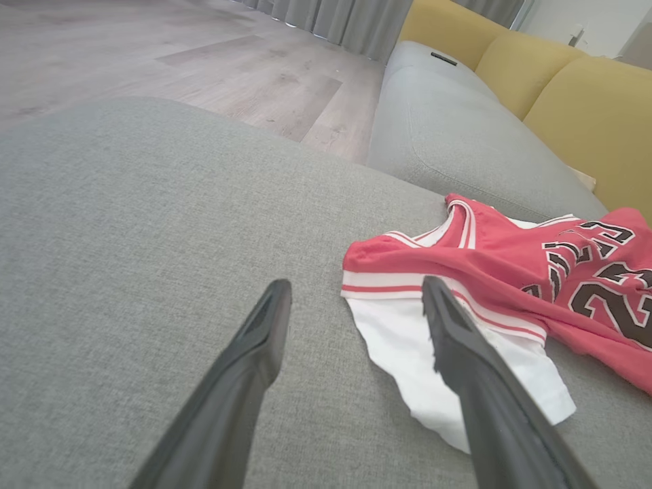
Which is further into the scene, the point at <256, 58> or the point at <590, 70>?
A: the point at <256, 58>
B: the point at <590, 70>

A

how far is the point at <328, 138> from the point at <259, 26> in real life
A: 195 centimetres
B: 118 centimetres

A

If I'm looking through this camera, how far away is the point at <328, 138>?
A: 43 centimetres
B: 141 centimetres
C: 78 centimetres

B

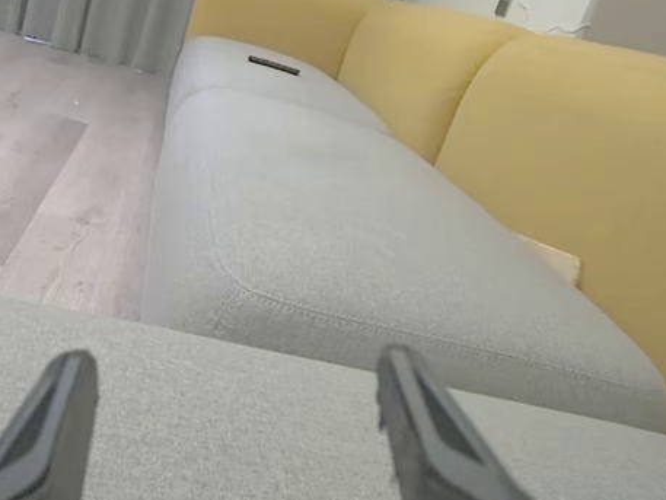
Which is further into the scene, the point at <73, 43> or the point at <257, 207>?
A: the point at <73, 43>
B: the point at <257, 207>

A

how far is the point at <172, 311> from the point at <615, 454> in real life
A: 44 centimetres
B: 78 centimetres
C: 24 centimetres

A

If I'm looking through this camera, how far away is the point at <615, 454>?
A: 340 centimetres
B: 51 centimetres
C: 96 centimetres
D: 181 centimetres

B

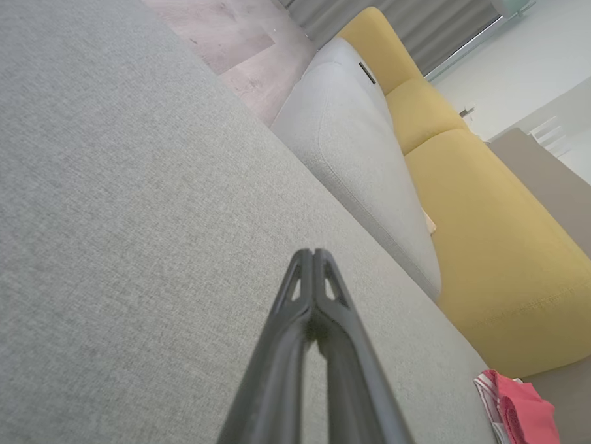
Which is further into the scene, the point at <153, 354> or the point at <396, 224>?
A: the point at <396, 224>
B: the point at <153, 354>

A

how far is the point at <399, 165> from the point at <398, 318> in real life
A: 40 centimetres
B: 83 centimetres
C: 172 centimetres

B

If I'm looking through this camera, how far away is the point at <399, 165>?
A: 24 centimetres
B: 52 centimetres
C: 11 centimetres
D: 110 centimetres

D

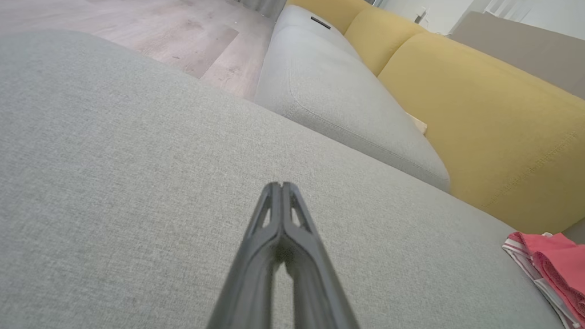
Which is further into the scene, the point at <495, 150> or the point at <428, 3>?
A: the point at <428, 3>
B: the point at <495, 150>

A

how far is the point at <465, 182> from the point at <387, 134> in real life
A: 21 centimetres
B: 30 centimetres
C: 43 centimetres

B

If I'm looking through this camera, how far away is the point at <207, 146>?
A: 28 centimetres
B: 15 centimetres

A

